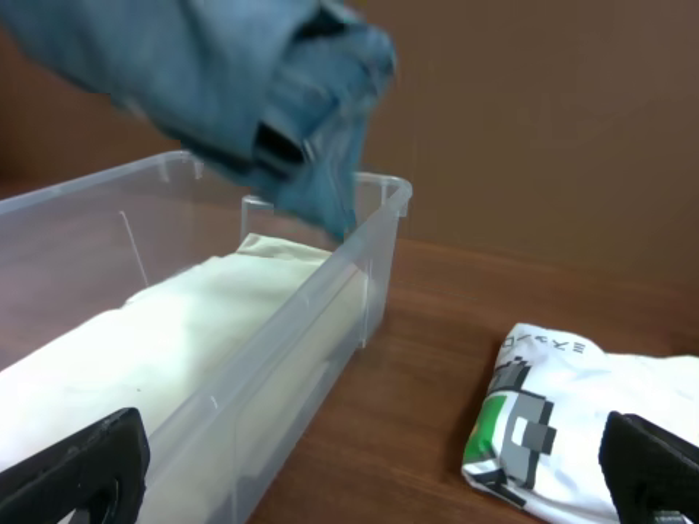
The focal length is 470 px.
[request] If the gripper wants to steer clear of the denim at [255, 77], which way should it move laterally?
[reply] Right
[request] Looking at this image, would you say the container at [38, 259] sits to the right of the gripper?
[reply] No
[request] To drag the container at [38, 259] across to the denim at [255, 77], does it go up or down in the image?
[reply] Up
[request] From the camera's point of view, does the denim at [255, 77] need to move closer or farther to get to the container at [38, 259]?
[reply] Farther
